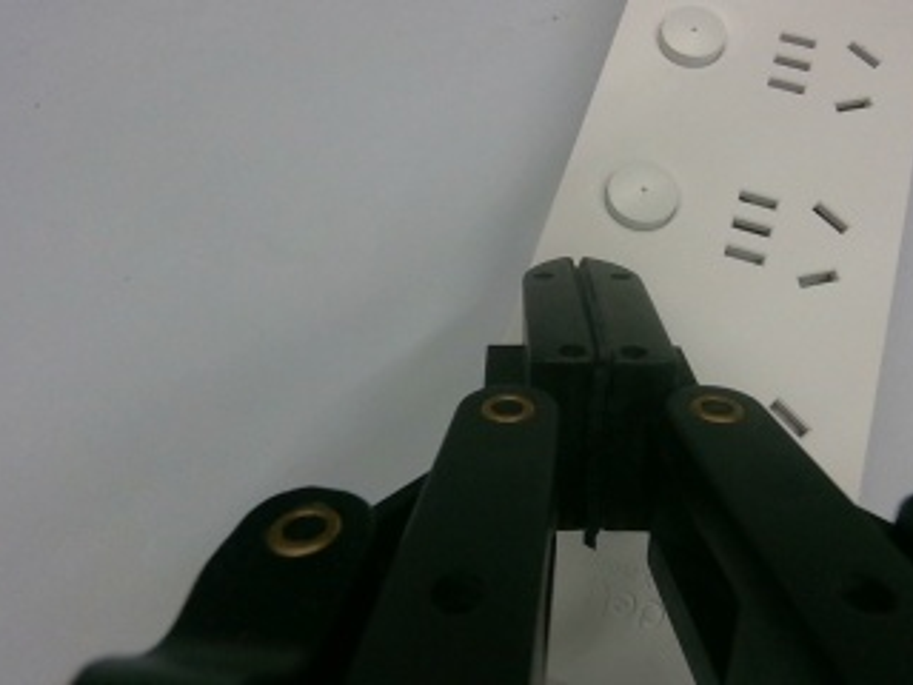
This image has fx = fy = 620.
> I'm curious how wide the round switch button seen at 640,195 is. [inches]
If something is missing from the image, reply "None".
0.6
> Point to the strip, then give the depth in inches. If something is missing from the image, reply "None".
760,215, 4.9 in
